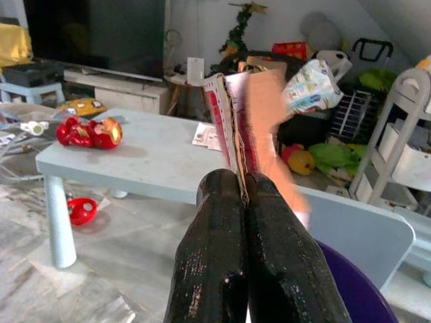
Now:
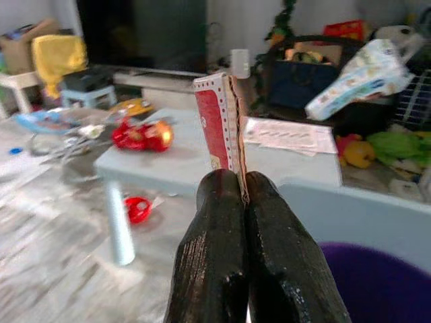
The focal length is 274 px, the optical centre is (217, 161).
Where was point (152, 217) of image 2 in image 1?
[98, 218]
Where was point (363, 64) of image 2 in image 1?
[303, 80]
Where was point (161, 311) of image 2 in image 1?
[103, 315]
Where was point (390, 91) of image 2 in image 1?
[324, 106]
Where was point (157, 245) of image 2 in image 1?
[101, 246]
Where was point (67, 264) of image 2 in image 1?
out of view
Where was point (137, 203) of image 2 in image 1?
[82, 204]
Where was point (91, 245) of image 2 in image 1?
[27, 248]
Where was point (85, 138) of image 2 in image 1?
[26, 134]
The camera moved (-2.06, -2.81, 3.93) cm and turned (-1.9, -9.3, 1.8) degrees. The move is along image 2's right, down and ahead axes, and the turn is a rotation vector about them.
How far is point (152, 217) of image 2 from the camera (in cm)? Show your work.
Same point in image 1: (98, 218)
Lens distortion: small
With the camera's turn undone = (98, 218) rotated by (1.9, 9.3, -1.8) degrees = (150, 209)
Parallax in y = 209 - 217 = -8 px, too small to triangulate
Depth by eye ~ 123.7 cm
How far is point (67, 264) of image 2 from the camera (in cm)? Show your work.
Same point in image 1: out of view, so can't triangulate
Depth by eye ~ 102.8 cm
